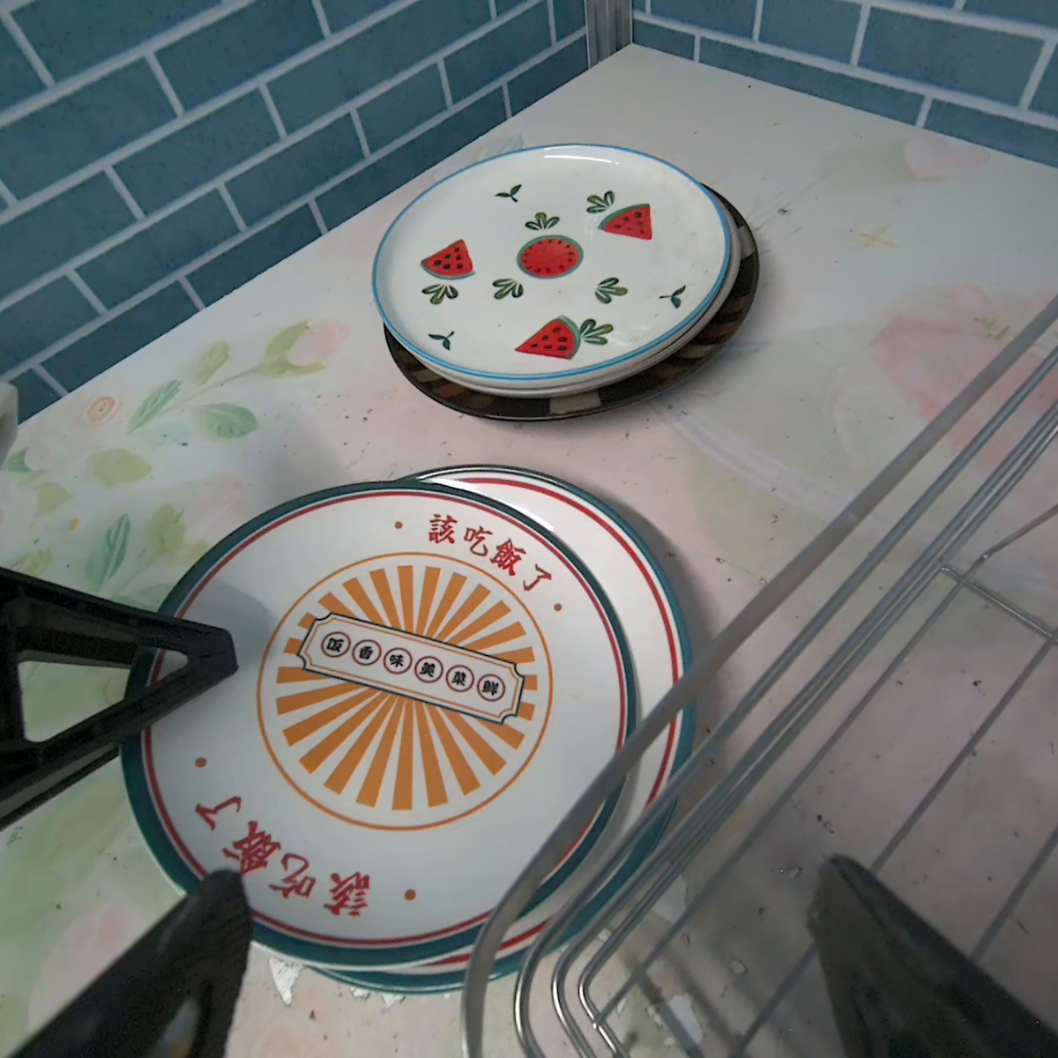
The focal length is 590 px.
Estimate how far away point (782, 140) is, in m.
0.44
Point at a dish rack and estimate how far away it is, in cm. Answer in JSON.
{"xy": [1051, 604], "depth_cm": 24.3}
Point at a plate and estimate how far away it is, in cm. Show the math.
Position in the image: (534, 266)
Endpoints: (384, 321), (722, 208)
Span in the image = √((722 - 384)² + (321 - 208)²) = 356 px
True span ≈ 20.7 cm
Depth = focal length × true span / span in the image = 590 × 20.7 / 356 = 34.3 cm
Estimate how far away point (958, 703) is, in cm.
23.1
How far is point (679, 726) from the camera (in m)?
0.23
